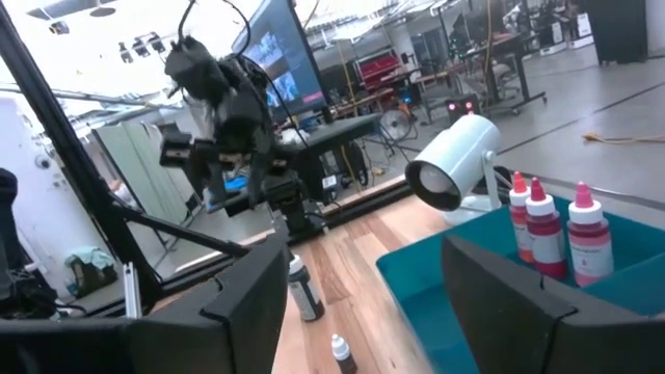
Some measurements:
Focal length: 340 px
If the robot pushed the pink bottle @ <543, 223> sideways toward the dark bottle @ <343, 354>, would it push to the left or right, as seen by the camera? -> left
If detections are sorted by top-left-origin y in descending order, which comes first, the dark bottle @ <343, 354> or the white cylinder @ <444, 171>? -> the dark bottle
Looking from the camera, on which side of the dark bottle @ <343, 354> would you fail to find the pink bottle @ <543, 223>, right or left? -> left
